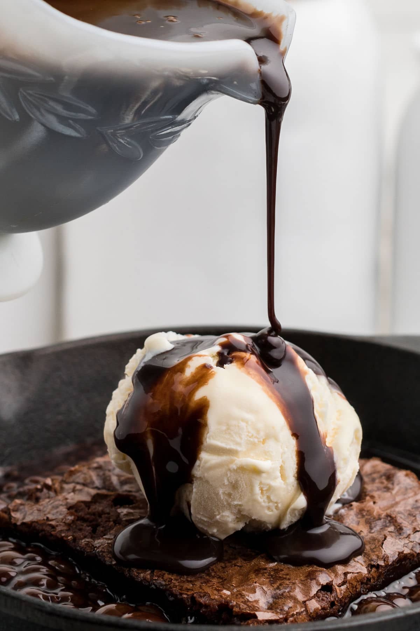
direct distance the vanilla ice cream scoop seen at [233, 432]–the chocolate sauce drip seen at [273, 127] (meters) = 0.07
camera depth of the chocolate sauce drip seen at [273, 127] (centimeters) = 27
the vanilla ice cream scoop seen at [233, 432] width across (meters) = 0.06
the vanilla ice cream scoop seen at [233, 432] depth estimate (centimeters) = 27
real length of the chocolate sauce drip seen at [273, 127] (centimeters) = 7
